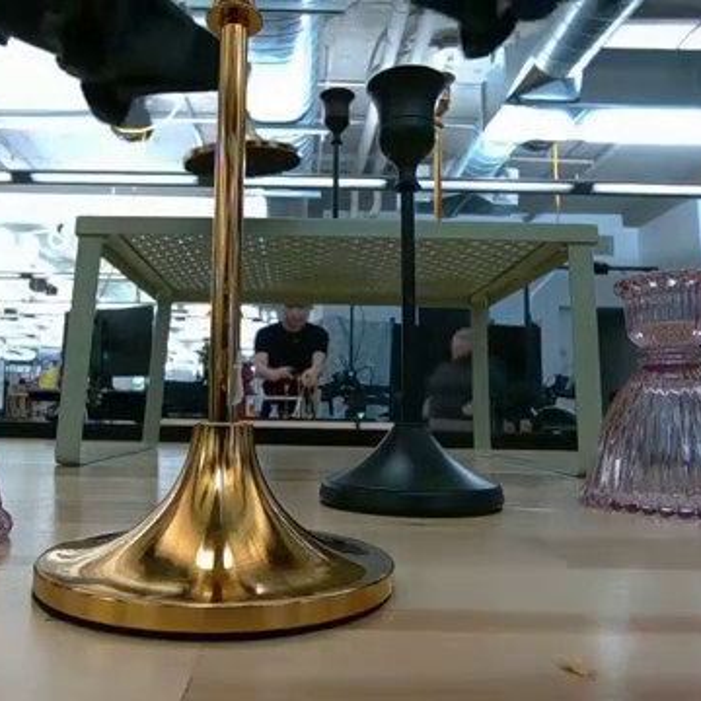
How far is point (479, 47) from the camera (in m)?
0.417
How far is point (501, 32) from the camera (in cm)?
40.6
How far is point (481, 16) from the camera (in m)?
0.366
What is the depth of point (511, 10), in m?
0.404
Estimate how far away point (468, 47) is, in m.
0.424
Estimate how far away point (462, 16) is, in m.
0.371
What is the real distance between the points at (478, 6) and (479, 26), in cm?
1.5
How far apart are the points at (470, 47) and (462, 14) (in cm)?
5.5
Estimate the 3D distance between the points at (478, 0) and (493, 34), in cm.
4.7
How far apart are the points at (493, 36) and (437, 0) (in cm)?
6.5
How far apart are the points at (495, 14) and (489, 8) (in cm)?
5.6
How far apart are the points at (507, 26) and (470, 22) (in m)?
0.044
